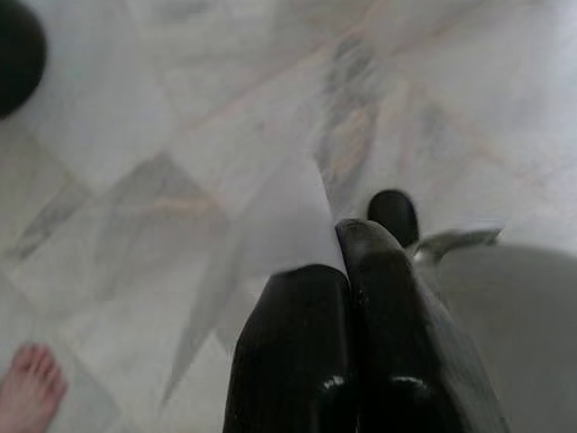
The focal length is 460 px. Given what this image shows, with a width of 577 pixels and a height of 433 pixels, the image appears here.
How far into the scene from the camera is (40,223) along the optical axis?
0.79 m

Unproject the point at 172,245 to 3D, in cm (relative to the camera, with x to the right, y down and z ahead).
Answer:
(-17.7, 4.5, 71.0)

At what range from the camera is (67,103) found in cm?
79.7

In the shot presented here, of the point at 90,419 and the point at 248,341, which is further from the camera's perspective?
the point at 90,419

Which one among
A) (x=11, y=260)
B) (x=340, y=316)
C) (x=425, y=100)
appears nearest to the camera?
(x=340, y=316)

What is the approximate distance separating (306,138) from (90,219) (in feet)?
1.25

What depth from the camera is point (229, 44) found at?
0.70 m

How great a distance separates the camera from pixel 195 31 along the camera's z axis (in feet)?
2.35

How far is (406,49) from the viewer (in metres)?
0.65

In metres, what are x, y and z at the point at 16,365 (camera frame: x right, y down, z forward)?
(-0.436, 0.238, 0.749)

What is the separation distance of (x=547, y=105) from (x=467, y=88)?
11.0 cm

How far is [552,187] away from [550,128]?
3.27 inches

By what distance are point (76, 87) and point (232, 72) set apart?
0.29 m

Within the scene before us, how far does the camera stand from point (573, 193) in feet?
1.98

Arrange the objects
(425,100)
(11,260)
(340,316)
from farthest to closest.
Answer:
1. (11,260)
2. (425,100)
3. (340,316)

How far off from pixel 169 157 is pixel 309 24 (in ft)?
0.97

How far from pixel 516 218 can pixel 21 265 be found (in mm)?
786

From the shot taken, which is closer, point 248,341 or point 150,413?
point 248,341

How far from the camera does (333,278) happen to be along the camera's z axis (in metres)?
0.07

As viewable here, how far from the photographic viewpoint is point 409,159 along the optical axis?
63.8 cm

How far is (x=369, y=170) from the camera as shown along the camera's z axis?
646 millimetres

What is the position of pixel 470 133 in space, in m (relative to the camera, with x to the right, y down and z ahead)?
(0.255, -0.116, 0.629)

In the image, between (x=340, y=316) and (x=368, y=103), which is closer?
(x=340, y=316)
